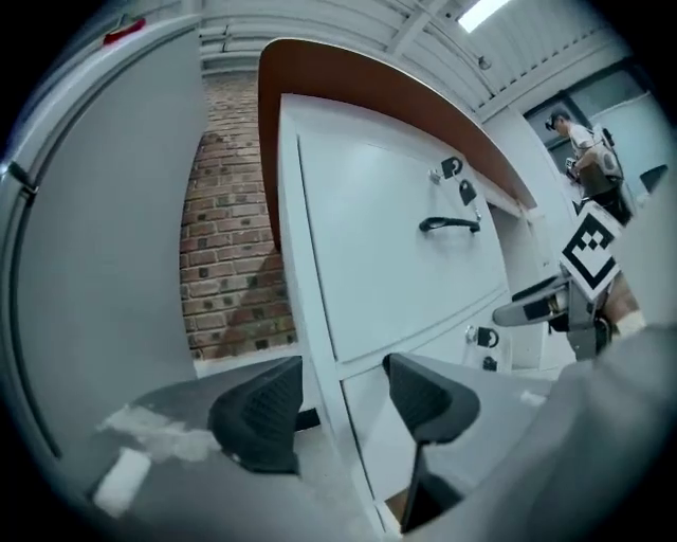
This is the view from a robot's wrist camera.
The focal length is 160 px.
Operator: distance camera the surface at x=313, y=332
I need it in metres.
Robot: 0.086 metres.
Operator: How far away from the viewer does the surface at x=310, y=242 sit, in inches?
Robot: 3.7 inches.
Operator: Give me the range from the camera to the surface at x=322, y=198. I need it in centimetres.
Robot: 10.1 centimetres.
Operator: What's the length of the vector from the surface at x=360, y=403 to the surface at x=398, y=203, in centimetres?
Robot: 15.4 centimetres.
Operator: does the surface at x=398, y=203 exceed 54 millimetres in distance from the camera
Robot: Yep.
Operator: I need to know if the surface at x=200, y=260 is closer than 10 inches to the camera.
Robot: Nope.
